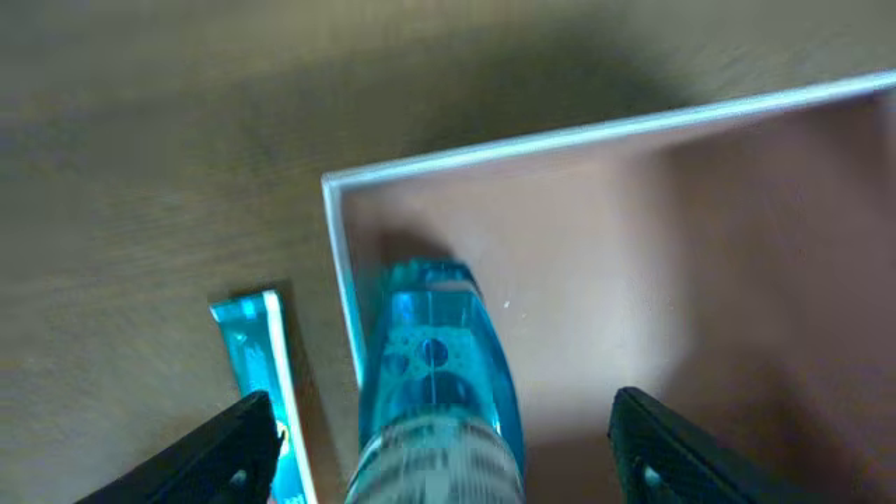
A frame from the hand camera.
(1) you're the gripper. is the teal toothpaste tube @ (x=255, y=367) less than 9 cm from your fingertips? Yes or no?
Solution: no
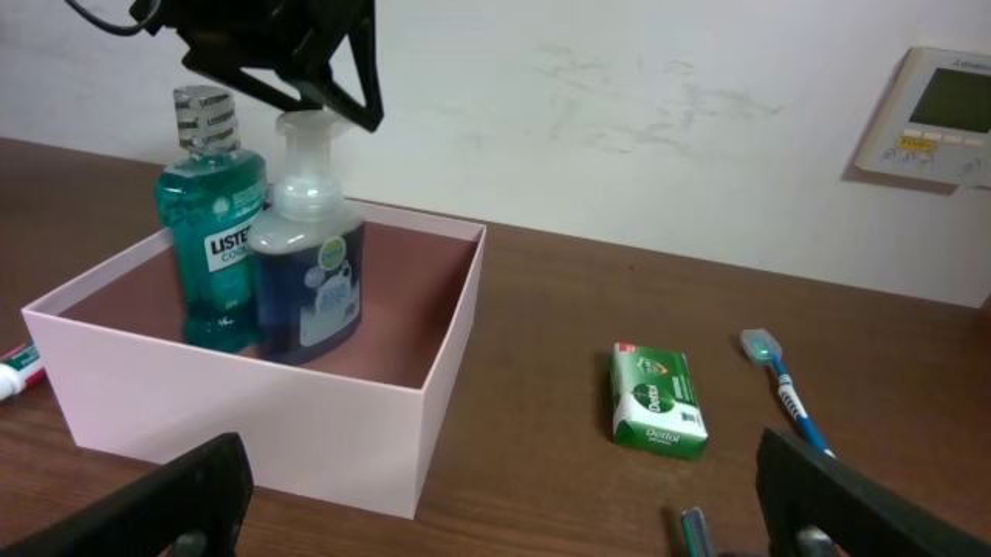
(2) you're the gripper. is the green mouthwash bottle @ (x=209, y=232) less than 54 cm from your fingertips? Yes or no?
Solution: yes
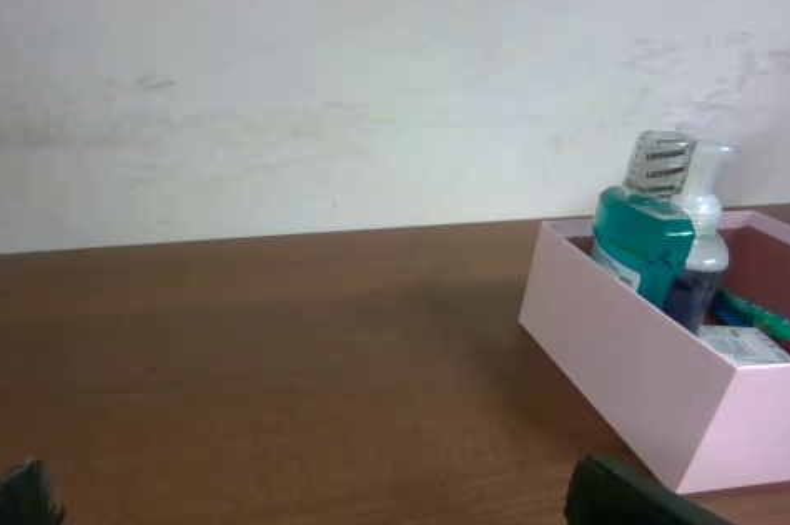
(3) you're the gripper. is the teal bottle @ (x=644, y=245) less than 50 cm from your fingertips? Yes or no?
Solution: yes
